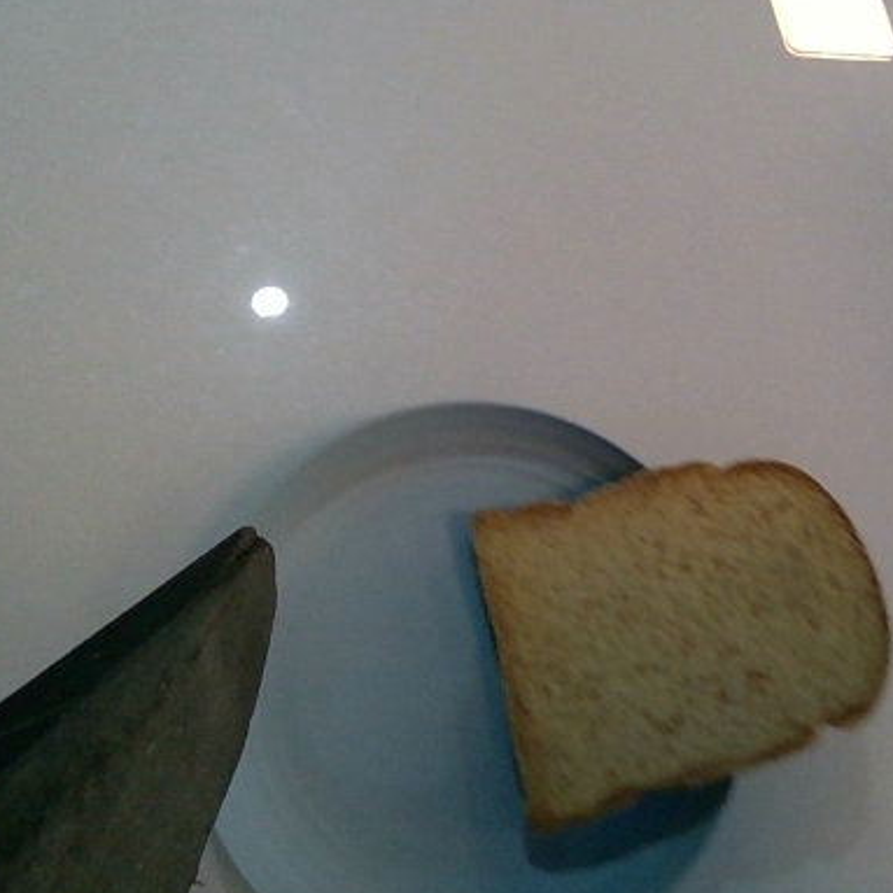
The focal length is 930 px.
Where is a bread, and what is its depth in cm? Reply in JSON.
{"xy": [674, 630], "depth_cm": 32.5}
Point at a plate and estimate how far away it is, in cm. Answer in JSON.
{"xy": [348, 735], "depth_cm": 32.3}
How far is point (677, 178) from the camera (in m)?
0.497
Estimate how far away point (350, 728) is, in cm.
32.5
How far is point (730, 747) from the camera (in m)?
0.306
